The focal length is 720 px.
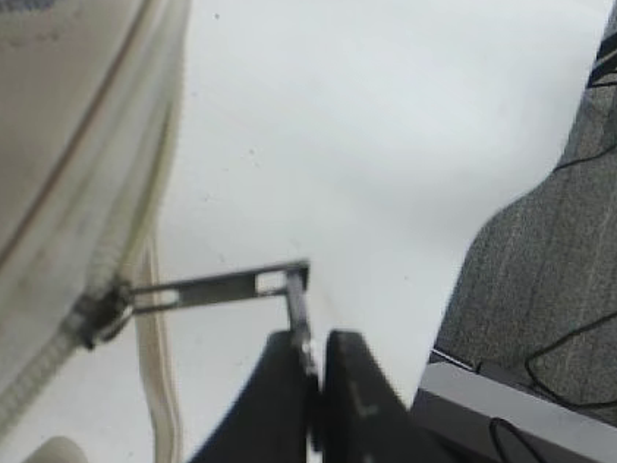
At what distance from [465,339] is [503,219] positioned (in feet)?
0.675

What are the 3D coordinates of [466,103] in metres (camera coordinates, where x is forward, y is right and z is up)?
(0.295, 0.065, 0.053)

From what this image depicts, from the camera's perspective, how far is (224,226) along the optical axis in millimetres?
255

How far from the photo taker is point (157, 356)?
240 millimetres

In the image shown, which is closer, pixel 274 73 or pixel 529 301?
pixel 274 73

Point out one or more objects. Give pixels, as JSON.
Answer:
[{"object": "zipper", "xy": [214, 290]}]

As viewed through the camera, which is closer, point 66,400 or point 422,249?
point 66,400

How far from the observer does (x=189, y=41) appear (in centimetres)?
26.3

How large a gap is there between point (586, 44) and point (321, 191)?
14.4 centimetres

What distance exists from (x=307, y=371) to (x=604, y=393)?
3.876ft

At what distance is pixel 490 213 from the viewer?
28.8 cm

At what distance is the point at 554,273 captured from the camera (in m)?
1.173

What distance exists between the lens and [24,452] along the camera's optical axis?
0.733ft

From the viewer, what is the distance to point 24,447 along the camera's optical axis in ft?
0.734

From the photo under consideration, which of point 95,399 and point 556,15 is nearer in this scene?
point 95,399

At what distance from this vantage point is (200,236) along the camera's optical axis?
0.252 metres

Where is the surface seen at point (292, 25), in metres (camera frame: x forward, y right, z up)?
(0.276, -0.006, 0.080)

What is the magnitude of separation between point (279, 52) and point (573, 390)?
3.355 feet
